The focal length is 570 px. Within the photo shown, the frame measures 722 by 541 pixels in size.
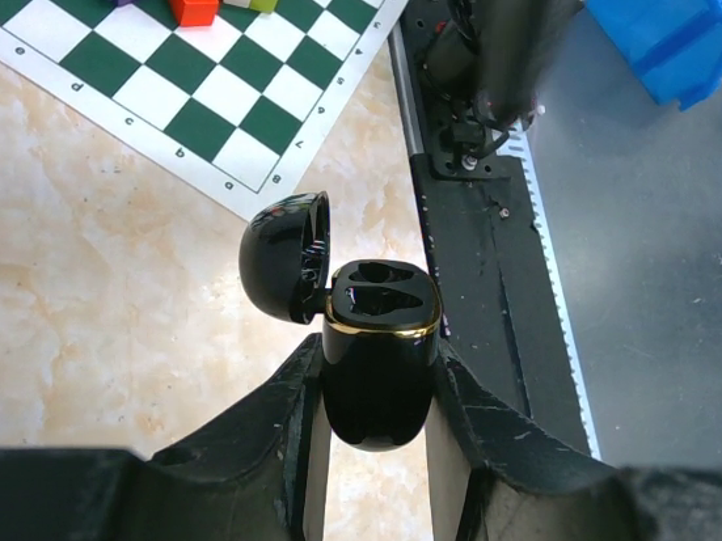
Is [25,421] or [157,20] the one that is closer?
[25,421]

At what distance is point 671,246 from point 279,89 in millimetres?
426

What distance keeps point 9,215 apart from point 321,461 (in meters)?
0.300

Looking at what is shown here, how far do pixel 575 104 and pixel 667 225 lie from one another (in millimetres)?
160

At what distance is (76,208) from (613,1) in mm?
585

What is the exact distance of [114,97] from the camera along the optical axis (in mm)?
376

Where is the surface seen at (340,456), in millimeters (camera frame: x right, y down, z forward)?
(-14, 122, 368)

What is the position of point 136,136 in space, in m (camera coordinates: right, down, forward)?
(-0.146, -0.087, 0.375)

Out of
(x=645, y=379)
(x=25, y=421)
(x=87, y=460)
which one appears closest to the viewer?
(x=87, y=460)

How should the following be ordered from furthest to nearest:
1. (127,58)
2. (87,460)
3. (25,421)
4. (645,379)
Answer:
(645,379), (127,58), (25,421), (87,460)

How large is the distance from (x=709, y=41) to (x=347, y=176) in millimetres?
417

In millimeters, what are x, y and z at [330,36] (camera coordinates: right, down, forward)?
(-25, -194, 471)

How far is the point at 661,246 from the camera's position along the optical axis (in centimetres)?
57.0

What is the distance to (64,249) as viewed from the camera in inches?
13.22

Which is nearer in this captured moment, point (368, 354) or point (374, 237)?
point (368, 354)

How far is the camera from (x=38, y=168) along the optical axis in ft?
1.128

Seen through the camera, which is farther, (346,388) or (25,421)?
(25,421)

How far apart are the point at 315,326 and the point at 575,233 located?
27.8 cm

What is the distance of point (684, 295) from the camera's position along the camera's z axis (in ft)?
1.849

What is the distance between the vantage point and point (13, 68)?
0.355 m

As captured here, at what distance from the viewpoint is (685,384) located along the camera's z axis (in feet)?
1.721

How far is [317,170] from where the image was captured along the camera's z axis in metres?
0.427

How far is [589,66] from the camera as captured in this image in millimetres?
613
